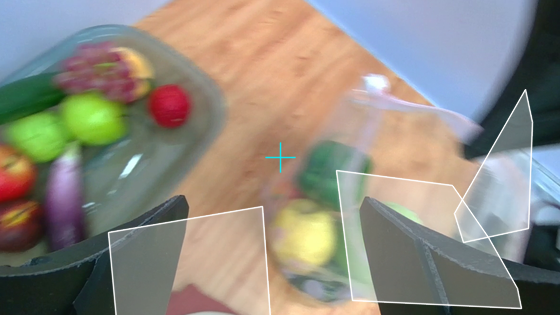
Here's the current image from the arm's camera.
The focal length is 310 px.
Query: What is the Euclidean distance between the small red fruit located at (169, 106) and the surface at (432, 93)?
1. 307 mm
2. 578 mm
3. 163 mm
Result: 2
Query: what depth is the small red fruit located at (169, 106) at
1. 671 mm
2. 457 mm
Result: 2
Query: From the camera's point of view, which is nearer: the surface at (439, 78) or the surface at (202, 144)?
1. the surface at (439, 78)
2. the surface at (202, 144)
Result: 2
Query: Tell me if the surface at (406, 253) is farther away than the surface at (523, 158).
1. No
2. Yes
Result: 1
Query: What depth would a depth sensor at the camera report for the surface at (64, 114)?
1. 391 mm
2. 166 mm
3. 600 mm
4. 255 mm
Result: 1
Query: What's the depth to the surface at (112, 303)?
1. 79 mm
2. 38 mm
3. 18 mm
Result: 1
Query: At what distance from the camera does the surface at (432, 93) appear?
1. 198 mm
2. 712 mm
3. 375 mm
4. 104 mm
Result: 2
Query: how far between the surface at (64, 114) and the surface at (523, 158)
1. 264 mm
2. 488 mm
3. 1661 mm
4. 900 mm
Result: 4
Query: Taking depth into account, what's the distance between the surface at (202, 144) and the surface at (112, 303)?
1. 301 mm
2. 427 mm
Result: 2
